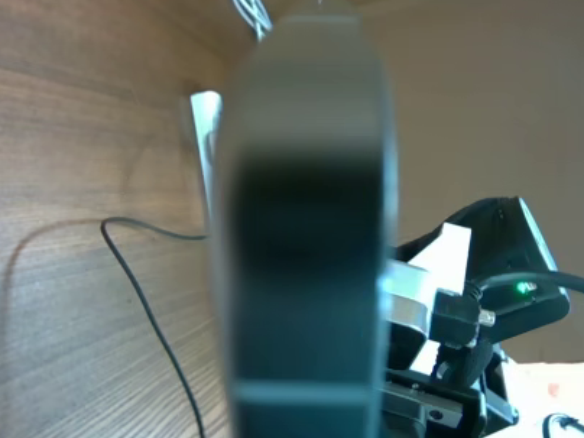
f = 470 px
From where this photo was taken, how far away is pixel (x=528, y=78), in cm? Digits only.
86.9
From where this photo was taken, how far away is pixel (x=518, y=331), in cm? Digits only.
24.9
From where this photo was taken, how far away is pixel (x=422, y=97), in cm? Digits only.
92.2
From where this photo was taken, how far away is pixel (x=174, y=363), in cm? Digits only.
51.0
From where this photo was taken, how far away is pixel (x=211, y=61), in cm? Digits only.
70.0
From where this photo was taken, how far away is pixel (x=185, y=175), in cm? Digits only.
59.0
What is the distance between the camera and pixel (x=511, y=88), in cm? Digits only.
87.9
